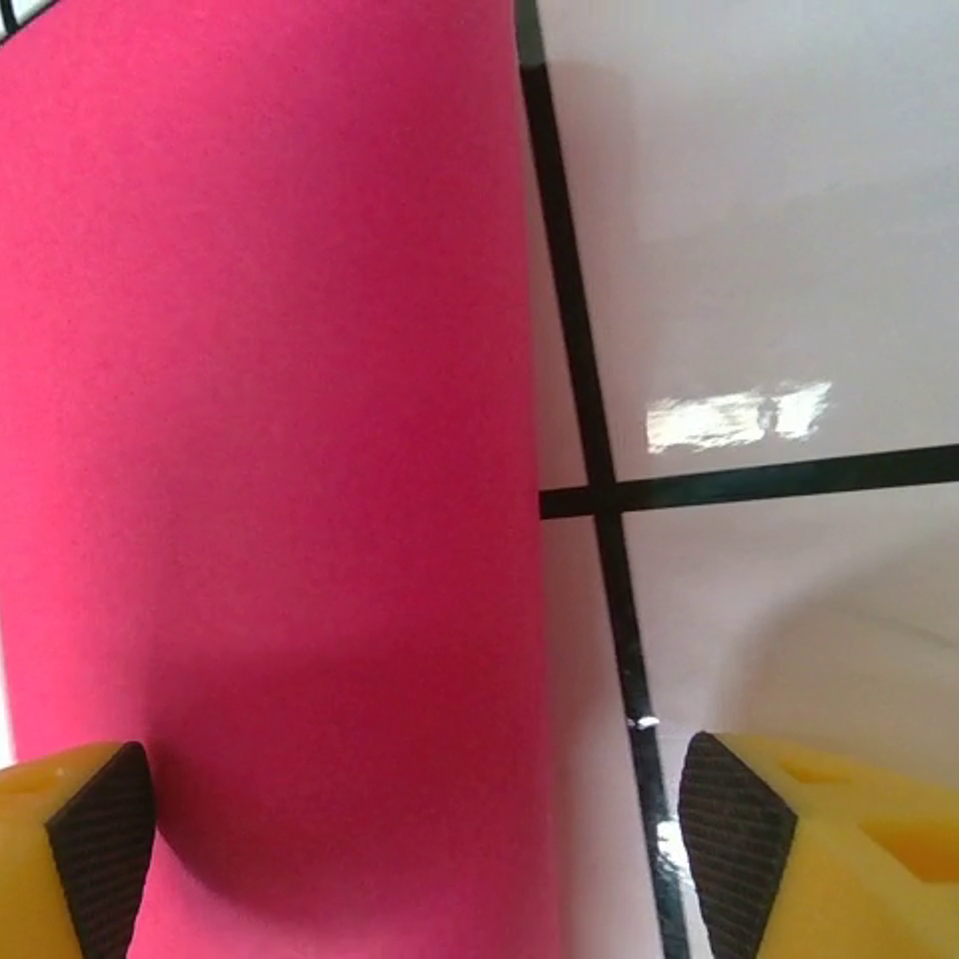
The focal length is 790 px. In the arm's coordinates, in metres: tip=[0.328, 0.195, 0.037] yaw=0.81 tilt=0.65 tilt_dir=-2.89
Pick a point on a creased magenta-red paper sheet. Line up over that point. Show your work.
Creased magenta-red paper sheet: pixel (236, 218)
Spot straight below the gripper: (416, 779)
Gap right in the image ~ -0.014 m
Gap up in the image ~ 0.064 m
Image right, in the arm's axes = (cos(yaw), sin(yaw)) = (cos(0.81), sin(0.81)) = (0.689, 0.724)
Image up, in the arm's axes = (-sin(yaw), cos(yaw)) = (-0.724, 0.689)
Move = gap right * image right + gap up * image up = -0.014 * (0.689, 0.724) + 0.064 * (-0.724, 0.689) = (-0.056, 0.034) m
New position = tip + move = (0.328, 0.195) + (-0.056, 0.034) = (0.272, 0.229) m
Length of the move = sqrt((-0.056)**2 + 0.034**2) = 0.066 m
Already lined up (within 0.02 m)? 0.066 >= 0.02, so no
